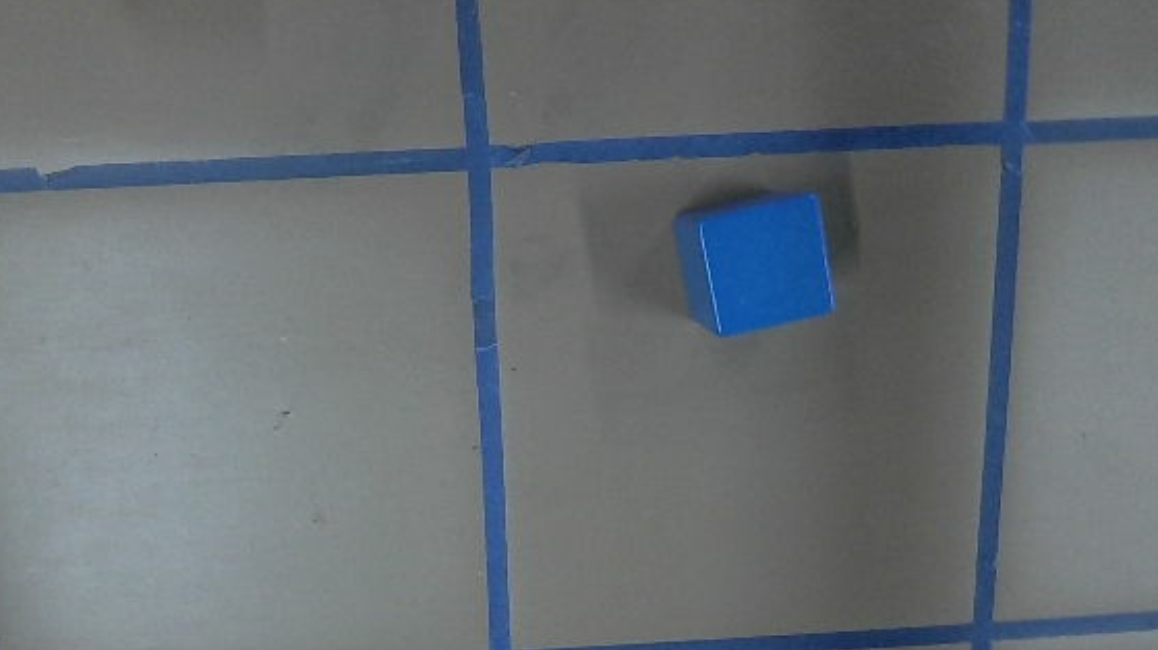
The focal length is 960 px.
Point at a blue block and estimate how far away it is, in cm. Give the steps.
Position in the image: (757, 253)
Edge pixels: (684, 278), (824, 252)
Size in the image = sqrt((824 - 684)^2 + (278 - 252)^2) = 142 px
Actual size ≈ 5.9 cm
Distance = focal length * actual size / size in the image = 960 * 5.9 / 142 = 39.9 cm
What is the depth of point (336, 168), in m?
0.419
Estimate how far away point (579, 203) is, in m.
0.426
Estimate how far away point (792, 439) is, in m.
0.453
